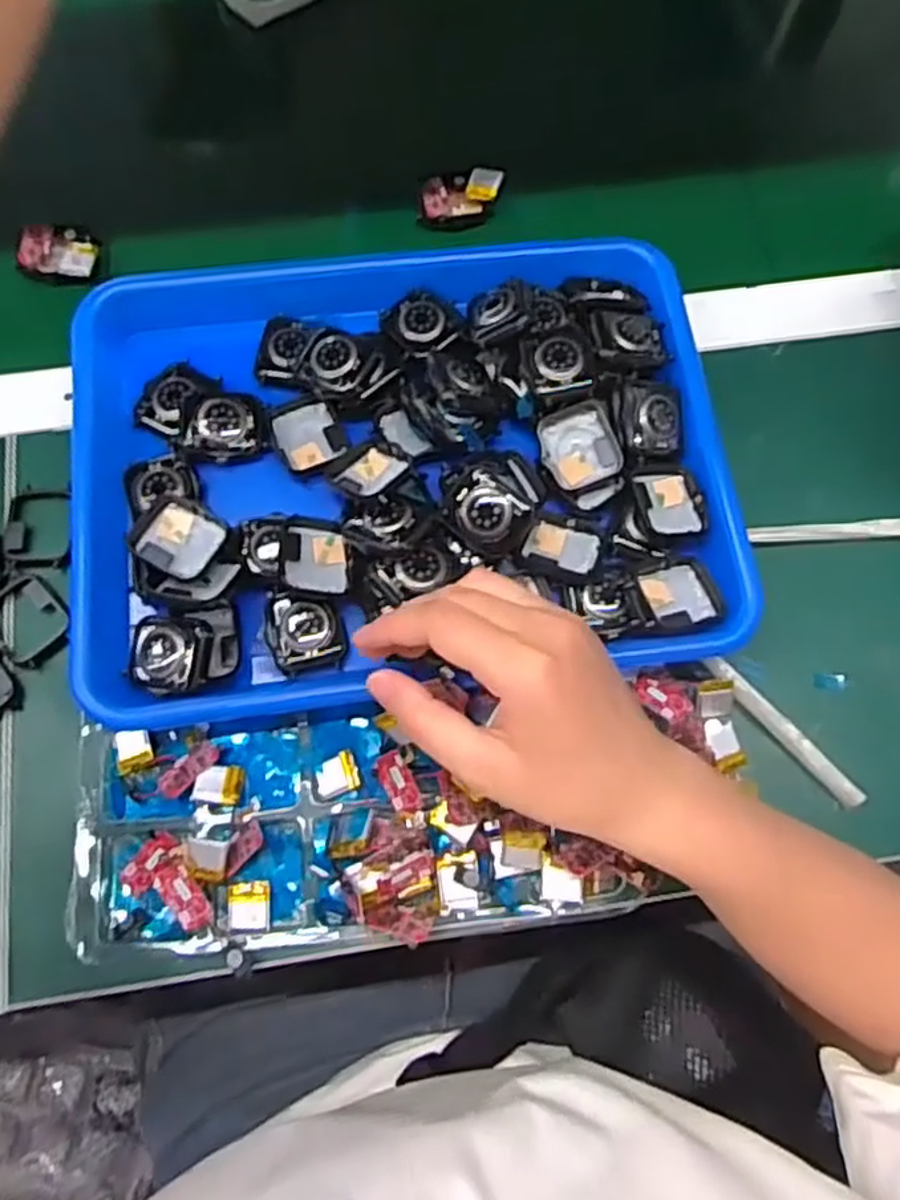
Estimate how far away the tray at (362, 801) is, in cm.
38.6
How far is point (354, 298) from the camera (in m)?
0.41
